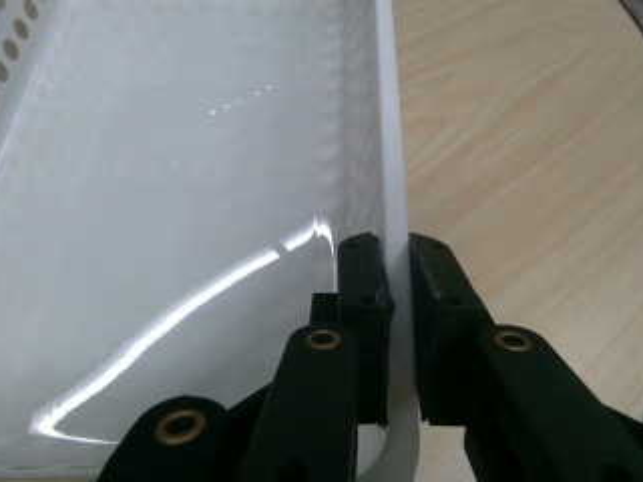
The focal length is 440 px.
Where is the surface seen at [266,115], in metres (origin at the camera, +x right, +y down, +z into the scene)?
(-0.026, -0.061, 0.214)

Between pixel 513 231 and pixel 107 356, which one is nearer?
pixel 107 356

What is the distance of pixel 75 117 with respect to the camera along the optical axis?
0.211 m

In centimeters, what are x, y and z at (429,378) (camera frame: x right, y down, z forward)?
(1.9, 2.4, 7.6)

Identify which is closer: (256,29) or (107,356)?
(107,356)

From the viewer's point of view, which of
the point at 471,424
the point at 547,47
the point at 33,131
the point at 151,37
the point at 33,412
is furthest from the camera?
the point at 547,47

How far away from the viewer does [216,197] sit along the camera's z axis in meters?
0.194

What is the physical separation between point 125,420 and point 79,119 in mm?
139

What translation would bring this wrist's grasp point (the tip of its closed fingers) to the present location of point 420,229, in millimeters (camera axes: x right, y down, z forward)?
(28, -13, 85)

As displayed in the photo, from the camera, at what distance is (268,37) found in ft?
0.785

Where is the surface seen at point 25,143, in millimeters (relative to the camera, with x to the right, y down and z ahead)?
(-133, -44, 205)

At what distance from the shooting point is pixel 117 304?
0.175m

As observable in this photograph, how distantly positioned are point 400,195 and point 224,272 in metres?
0.097

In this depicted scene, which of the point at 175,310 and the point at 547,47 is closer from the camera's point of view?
the point at 175,310

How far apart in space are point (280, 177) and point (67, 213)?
3.56 inches

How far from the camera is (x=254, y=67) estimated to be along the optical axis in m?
0.228

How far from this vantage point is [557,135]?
0.229 metres

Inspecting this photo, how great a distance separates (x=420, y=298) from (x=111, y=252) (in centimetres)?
14.5

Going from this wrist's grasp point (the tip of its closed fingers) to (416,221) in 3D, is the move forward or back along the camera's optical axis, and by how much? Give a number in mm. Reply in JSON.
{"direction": "forward", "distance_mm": 87}

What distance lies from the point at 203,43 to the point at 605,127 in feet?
0.743

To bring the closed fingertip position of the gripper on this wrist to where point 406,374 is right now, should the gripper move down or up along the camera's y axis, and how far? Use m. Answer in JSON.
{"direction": "down", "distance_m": 0.019}

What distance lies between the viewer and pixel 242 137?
0.682 feet

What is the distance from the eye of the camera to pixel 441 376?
7.5 cm

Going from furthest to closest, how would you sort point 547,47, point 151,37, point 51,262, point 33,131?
point 547,47 > point 151,37 > point 33,131 > point 51,262

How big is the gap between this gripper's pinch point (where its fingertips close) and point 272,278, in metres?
0.075

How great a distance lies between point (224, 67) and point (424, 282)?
18.8 centimetres

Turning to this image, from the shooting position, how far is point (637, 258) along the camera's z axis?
0.648 feet
